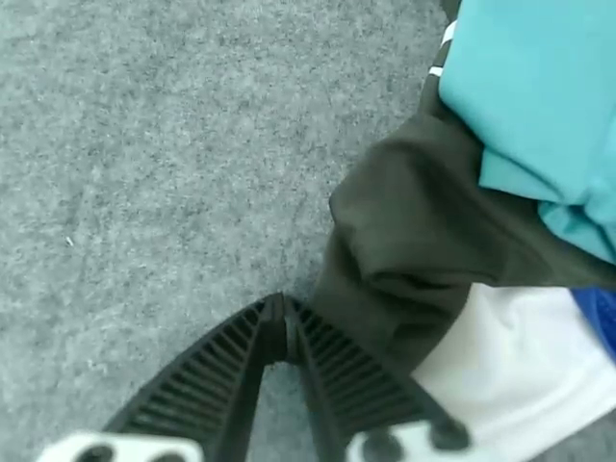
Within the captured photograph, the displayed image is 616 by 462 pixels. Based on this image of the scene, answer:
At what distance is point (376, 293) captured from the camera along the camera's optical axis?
0.418 feet

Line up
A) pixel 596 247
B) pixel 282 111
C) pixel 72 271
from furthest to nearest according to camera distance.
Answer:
1. pixel 282 111
2. pixel 72 271
3. pixel 596 247

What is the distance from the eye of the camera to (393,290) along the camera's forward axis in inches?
5.00

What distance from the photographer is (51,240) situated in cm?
15.7

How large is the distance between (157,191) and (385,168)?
8.6 centimetres

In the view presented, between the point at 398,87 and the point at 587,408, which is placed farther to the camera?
the point at 398,87

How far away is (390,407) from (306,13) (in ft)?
0.564

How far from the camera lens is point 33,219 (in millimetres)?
158

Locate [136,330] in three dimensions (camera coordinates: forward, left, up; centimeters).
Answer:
(14.9, 5.9, -3.3)

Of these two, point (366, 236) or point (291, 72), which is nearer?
point (366, 236)

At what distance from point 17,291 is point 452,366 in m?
0.150

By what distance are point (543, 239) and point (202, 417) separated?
107mm

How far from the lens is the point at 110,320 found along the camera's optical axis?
0.149m

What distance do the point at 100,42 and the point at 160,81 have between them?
0.102ft

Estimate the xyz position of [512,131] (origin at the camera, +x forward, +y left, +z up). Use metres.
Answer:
(0.120, -0.057, 0.028)

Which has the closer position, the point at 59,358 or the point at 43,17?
the point at 59,358

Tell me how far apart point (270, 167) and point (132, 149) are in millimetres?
54

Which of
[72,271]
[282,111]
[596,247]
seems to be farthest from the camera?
[282,111]

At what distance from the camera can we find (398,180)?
0.133m

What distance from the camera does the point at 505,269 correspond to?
0.133m

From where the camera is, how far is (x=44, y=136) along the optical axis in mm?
167

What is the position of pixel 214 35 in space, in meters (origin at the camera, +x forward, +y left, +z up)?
(0.187, 0.040, 0.085)

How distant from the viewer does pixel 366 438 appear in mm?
76
